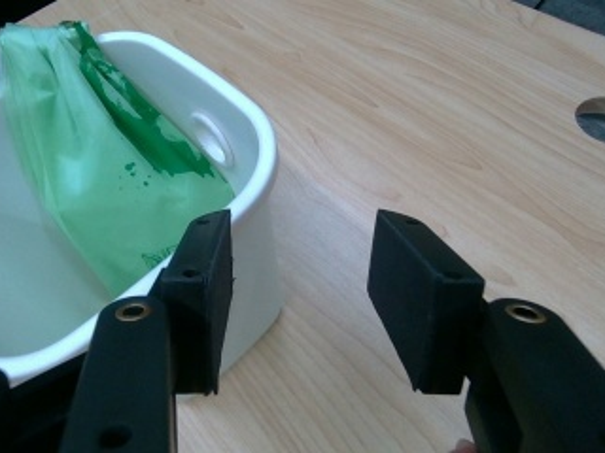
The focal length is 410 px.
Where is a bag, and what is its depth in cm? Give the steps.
Location: (97, 180)
Endpoints: (32, 186), (142, 94)
Size in pixels = sqrt((142 - 32)^2 + (186 - 94)^2) = 143 px
True size: about 6.3 cm
Distance from the camera = focal length * true size / size in pixels = 410 * 6.3 / 143 = 18.1 cm
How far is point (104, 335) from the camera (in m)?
0.06
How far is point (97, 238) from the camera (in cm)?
17.5
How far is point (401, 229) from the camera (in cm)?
8.8
